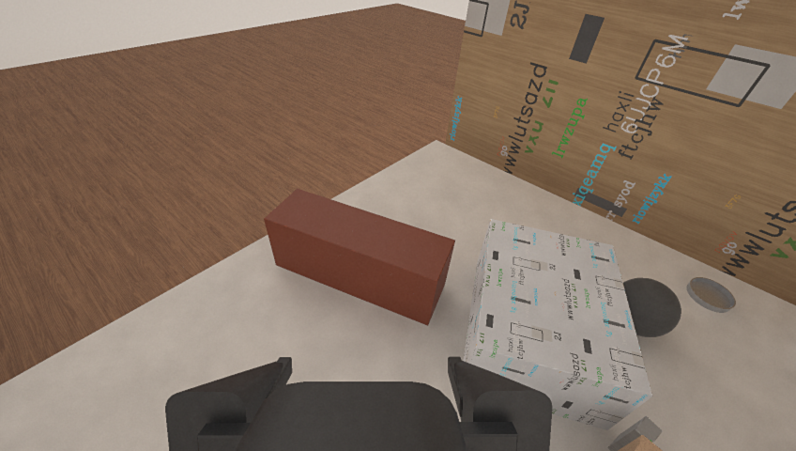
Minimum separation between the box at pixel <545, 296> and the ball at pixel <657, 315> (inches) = 0.6
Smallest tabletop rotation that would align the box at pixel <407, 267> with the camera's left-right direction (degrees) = 23
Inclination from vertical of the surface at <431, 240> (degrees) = 90
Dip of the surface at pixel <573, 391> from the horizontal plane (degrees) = 90
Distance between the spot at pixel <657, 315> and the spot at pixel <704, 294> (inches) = 6.3
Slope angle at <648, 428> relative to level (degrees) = 0
